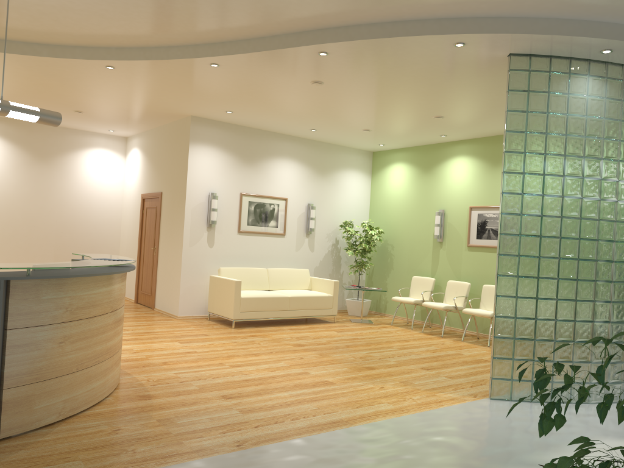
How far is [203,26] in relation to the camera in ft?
17.8

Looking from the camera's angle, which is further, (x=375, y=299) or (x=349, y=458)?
(x=375, y=299)

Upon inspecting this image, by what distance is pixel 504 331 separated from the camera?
5.22 metres

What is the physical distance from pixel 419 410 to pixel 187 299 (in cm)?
517

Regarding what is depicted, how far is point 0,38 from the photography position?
6.13 metres

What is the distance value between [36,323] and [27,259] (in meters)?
7.56

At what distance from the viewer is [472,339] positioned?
8672mm

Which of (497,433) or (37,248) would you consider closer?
(497,433)

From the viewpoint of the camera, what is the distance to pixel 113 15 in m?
5.28

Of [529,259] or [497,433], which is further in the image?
[529,259]

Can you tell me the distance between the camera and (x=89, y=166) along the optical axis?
1098cm

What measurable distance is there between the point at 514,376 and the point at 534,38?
10.3ft

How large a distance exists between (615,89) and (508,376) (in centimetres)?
302

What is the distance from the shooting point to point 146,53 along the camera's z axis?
613 cm

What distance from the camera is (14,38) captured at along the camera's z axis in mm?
6102

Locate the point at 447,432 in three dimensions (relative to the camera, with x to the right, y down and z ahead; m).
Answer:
(1.06, 1.55, 4.21)

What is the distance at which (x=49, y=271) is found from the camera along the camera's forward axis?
4.04 metres

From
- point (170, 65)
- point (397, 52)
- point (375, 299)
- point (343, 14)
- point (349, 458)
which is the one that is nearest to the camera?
point (349, 458)

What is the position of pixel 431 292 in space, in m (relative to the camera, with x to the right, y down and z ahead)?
(2.12, 1.05, 9.64)

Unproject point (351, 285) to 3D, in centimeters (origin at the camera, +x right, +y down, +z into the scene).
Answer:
(74, 95, 1000)

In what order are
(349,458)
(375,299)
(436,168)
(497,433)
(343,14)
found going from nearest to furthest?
(349,458)
(497,433)
(343,14)
(436,168)
(375,299)

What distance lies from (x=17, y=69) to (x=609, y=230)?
279 inches

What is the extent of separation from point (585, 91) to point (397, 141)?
486 cm
